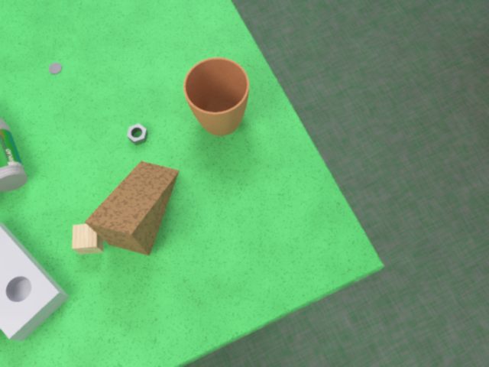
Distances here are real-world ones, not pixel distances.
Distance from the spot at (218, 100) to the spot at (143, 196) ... 200 mm
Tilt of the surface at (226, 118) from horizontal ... 85°
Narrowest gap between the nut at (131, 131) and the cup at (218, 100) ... 76 mm
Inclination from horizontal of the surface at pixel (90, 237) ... 0°
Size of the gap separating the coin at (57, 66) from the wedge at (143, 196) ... 207 mm
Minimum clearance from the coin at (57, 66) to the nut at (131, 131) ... 160 mm
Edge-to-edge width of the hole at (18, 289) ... 33 mm
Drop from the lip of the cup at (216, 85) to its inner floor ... 87 mm
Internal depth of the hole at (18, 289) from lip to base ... 21 mm
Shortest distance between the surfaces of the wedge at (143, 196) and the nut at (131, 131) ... 26 mm
